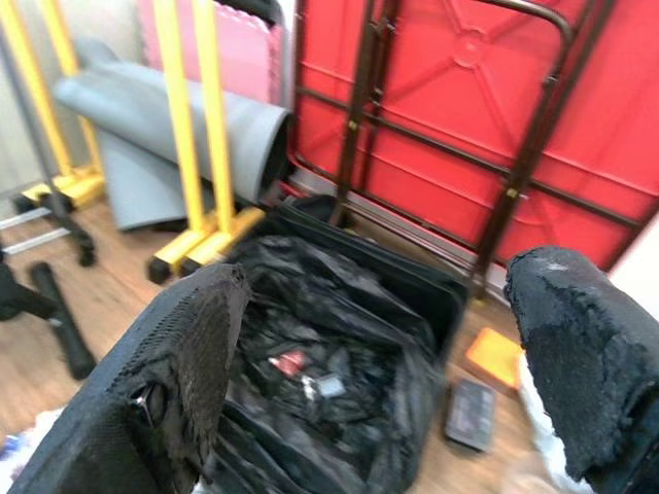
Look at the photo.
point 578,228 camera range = 0.85 metres
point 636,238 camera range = 0.79 metres
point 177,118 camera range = 0.96 metres
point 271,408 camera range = 0.68 metres
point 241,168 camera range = 1.07 metres
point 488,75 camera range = 0.80 metres
